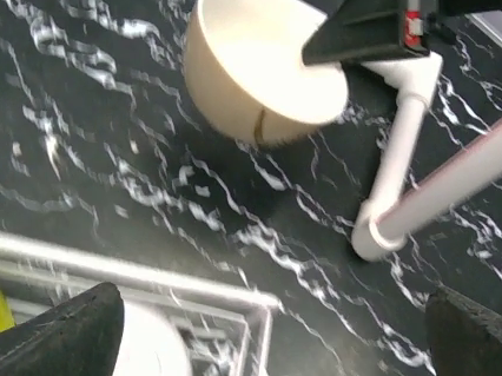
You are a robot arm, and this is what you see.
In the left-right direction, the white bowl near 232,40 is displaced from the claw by 0.032 m to the left.
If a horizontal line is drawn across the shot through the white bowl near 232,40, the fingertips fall below it.
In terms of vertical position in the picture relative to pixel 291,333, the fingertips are further up.
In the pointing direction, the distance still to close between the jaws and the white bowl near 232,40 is 0.253 m.
